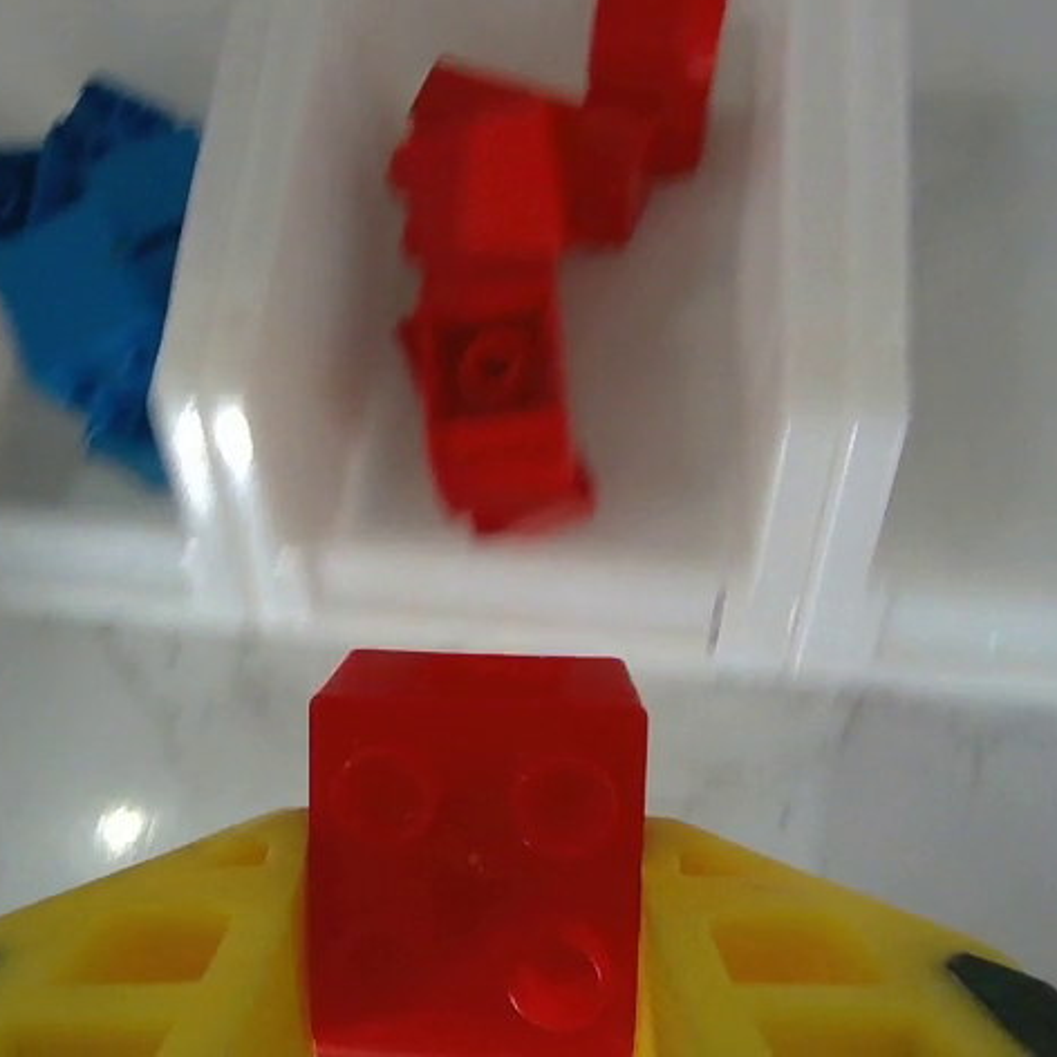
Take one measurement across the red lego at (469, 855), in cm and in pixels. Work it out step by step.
Actual span ~ 3.0 cm
Edge pixels: (310, 853), (639, 858)
Span in pixels = sqrt((639 - 310)**2 + (858 - 853)**2) = 329 px
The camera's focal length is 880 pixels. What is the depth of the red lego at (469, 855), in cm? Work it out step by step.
Depth = focal length * actual span / span in pixels = 880 * 3.0 / 329 = 8.0 cm
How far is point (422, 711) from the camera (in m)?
0.080
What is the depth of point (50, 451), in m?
0.267
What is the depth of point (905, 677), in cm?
18.2
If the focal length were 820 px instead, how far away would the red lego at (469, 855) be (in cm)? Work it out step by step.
Depth = focal length * actual span / span in pixels = 820 * 3.0 / 329 = 7.5 cm
